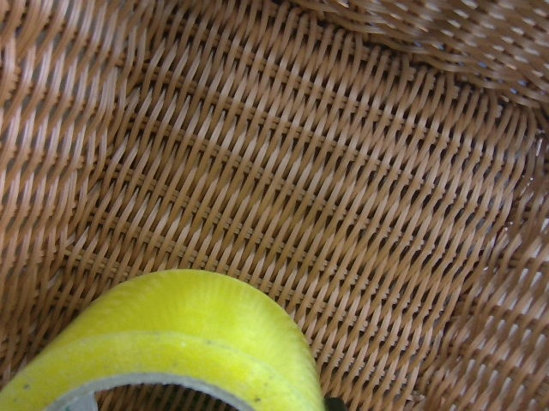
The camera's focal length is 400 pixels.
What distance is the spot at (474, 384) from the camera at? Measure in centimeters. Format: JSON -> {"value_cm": 17}
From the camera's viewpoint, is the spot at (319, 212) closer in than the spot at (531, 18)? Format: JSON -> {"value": false}
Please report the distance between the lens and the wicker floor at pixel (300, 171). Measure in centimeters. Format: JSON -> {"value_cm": 17}
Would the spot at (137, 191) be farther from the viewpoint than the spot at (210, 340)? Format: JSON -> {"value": true}
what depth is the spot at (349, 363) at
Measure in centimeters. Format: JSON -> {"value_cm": 19}
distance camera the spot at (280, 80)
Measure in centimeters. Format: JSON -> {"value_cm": 17}
